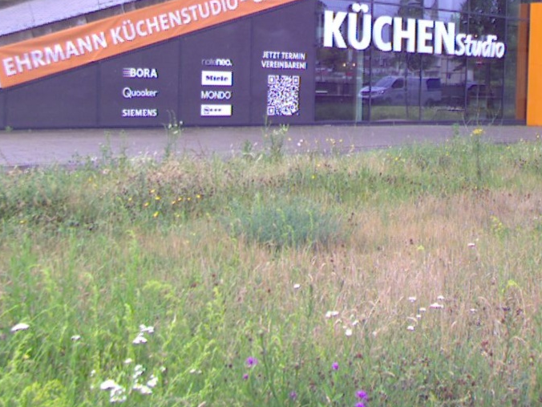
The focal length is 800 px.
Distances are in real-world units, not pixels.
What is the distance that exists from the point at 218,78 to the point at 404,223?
13.0 metres

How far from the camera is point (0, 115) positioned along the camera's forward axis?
16472mm

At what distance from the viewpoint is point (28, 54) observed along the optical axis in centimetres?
1657

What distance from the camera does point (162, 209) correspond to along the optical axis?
735 centimetres

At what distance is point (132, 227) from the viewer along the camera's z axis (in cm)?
633

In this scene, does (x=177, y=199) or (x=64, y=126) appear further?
(x=64, y=126)

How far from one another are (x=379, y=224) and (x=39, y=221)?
283cm

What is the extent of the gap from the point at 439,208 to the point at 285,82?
42.3 feet

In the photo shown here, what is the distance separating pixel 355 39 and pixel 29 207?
15.9m

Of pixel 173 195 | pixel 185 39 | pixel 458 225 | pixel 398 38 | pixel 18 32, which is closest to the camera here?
pixel 458 225

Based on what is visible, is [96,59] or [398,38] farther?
[398,38]

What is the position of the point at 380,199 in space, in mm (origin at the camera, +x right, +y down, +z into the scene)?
(1136, -39, 8275)

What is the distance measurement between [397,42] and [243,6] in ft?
17.0

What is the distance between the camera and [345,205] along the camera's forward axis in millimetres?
7984

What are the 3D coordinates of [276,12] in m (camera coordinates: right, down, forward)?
(0.13, -4.66, 19.91)

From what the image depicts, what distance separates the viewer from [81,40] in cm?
1715

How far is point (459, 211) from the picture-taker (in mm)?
7770

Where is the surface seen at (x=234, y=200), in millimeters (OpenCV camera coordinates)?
(-354, -33, 7869)

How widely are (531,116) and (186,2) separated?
1344cm

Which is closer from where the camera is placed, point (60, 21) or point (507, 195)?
point (507, 195)

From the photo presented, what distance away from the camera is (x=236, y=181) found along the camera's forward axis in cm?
863

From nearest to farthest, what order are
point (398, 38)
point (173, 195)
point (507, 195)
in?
point (173, 195) → point (507, 195) → point (398, 38)

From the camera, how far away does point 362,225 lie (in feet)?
22.9
